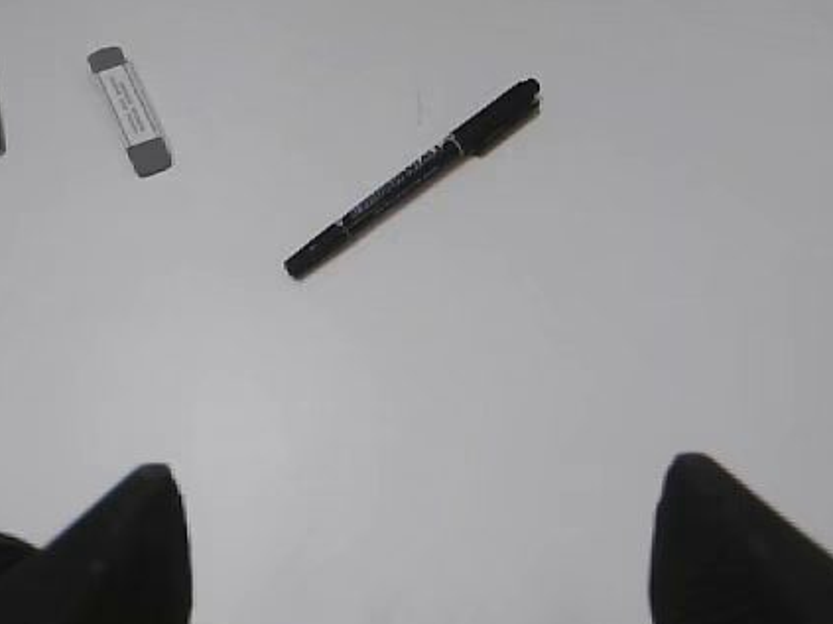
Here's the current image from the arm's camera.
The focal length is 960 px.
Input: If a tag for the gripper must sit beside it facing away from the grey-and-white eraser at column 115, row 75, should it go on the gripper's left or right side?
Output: right
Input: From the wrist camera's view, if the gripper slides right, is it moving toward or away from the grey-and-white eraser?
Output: away from
